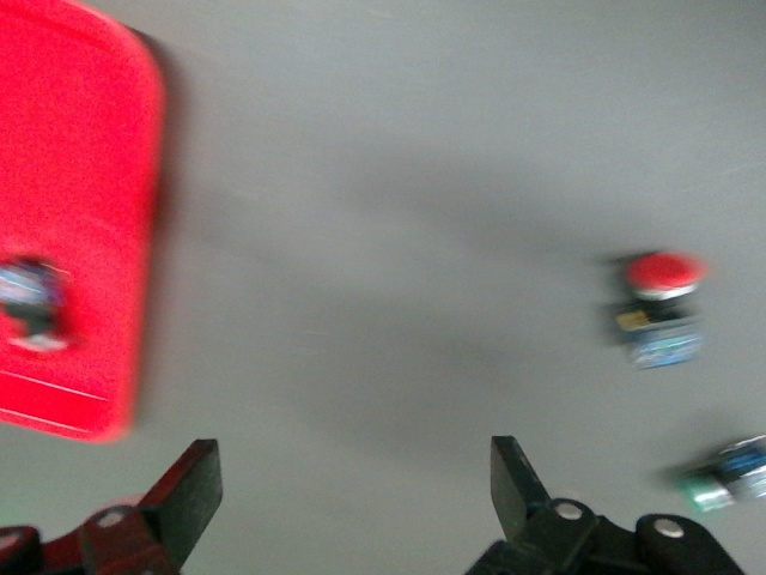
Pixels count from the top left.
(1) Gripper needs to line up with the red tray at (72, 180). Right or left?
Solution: Left
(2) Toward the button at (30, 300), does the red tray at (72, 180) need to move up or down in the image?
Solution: Down
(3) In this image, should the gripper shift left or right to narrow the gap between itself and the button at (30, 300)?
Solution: Left
